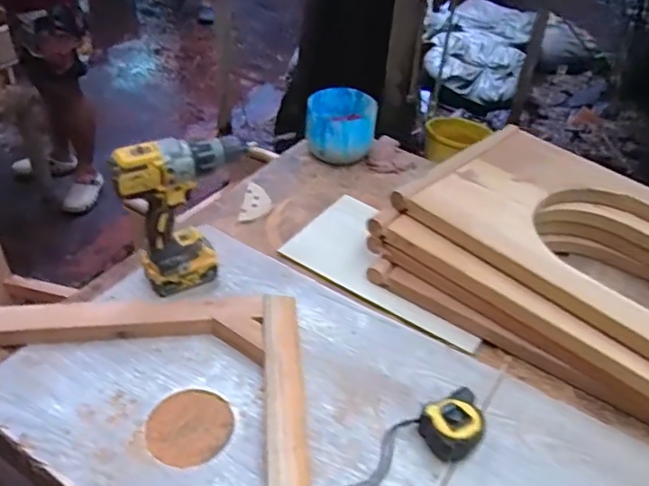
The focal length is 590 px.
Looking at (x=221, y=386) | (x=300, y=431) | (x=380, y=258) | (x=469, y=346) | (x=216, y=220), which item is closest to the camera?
(x=300, y=431)

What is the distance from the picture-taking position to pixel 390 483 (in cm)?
75.7

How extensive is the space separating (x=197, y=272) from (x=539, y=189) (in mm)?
632

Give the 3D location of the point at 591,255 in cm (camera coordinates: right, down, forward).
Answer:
(51.7, 2.4, 113.6)

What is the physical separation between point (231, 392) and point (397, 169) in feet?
2.384

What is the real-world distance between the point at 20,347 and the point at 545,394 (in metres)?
0.791

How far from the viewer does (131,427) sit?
0.802m

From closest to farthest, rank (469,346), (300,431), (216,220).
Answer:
1. (300,431)
2. (469,346)
3. (216,220)

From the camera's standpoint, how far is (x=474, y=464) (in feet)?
2.570

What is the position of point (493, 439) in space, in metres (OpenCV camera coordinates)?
(0.233, 0.272, 0.811)

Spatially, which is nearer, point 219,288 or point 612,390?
point 612,390

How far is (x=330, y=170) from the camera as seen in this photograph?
54.50 inches

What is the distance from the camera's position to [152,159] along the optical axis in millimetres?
853

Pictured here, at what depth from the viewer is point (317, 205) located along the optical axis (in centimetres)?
122.2

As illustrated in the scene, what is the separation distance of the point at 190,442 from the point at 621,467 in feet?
1.899

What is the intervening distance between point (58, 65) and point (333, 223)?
6.663 feet

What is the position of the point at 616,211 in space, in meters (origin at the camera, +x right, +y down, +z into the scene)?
(0.545, -0.060, 1.099)

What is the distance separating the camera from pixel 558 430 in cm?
82.7

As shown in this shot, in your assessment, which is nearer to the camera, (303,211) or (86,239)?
(303,211)

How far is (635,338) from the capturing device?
82.8 centimetres

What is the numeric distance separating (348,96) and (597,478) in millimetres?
981

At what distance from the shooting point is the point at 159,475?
0.752 m
